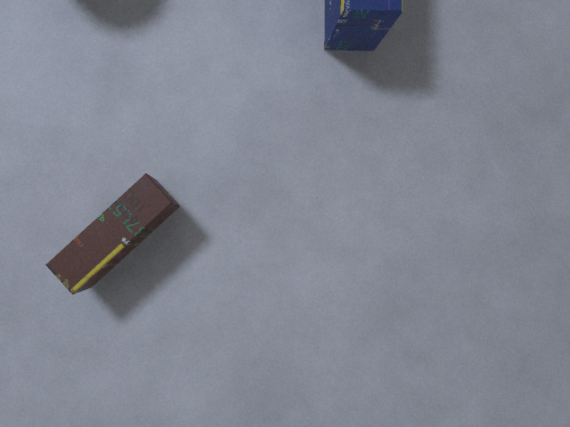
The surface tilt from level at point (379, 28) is 90°.
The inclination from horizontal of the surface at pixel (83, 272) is 0°.
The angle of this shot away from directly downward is 5°.
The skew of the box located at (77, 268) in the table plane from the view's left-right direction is 43°.
